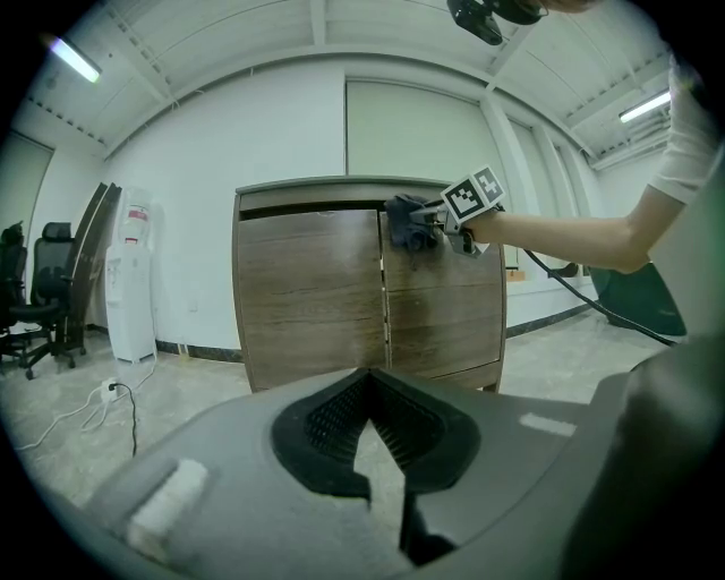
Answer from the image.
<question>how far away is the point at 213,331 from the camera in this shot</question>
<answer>~34.0 in</answer>
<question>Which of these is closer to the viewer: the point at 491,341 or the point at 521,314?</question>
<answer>the point at 491,341</answer>
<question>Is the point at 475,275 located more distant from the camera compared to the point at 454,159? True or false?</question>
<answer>false</answer>
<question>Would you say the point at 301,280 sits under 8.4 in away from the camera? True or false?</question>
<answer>false</answer>
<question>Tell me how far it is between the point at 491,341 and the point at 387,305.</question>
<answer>~13.5 in</answer>
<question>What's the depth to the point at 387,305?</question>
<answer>~16.0 in</answer>
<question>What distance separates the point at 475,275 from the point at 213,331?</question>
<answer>~54.6 in</answer>
